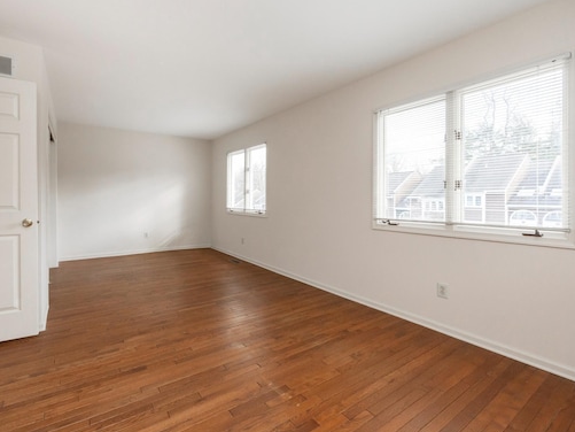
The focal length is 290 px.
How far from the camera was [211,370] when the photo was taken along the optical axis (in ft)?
6.68

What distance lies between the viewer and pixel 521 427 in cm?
169

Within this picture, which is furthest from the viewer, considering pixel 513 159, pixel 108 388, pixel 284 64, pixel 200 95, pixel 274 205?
pixel 274 205

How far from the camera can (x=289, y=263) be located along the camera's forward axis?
14.9ft

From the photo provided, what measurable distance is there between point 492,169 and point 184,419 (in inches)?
113

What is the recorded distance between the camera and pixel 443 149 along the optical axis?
280 cm

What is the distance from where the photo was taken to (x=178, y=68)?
119 inches

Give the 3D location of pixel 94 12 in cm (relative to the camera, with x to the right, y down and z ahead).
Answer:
(-150, -158, 205)

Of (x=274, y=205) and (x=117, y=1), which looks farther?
(x=274, y=205)

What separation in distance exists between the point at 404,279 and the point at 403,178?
1054mm

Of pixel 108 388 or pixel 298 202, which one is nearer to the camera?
pixel 108 388

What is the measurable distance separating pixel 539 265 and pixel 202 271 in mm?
4117

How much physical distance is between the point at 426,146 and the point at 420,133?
15 cm

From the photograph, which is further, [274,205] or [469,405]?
[274,205]

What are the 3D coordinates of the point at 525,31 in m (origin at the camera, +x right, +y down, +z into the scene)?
(1.79, -1.40, 2.27)

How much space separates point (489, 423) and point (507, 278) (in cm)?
114

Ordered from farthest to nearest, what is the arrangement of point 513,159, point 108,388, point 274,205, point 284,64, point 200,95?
1. point 274,205
2. point 200,95
3. point 284,64
4. point 513,159
5. point 108,388

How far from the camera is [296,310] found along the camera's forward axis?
10.4 ft

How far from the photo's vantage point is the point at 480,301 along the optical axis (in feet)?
8.40

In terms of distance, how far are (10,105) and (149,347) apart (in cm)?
233

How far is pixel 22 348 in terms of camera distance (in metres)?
2.19

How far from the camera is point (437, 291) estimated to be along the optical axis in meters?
2.82

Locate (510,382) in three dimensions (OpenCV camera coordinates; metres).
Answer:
(1.48, 1.11, 2.09)
